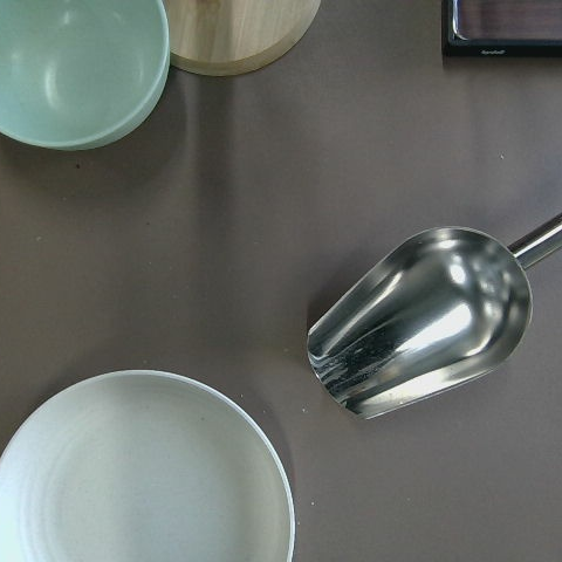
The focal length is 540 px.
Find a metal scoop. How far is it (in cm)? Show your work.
Location: (423, 320)
Edge pixels: (445, 227), (526, 327)
Apparent size = √((526 − 445)² + (327 − 227)²) = 129 px
Real size ≈ 8.0 cm
Depth = focal length × real size / apparent size = 540 × 8.0 / 129 = 33.5 cm
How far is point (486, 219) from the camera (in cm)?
38.1
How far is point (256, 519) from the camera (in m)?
0.37
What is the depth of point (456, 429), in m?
0.37
